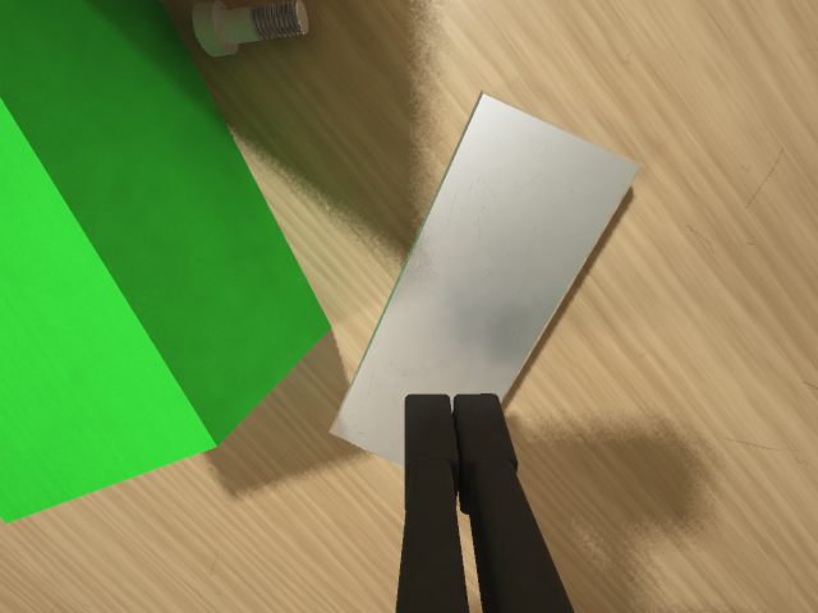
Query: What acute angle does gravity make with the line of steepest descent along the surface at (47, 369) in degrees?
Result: 90 deg
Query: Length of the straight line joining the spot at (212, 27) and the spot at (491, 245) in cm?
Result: 9.3 cm
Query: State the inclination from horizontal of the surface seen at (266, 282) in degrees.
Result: 90 deg
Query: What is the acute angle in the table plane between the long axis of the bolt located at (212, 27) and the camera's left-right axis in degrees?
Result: 4 deg
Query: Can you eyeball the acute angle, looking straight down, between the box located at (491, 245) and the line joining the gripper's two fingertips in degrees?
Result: 66 deg
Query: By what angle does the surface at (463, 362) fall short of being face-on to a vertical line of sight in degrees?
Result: 0 deg
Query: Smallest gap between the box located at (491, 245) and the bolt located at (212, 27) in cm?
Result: 5.0 cm
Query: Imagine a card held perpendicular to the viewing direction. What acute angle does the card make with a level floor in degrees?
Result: 19 deg
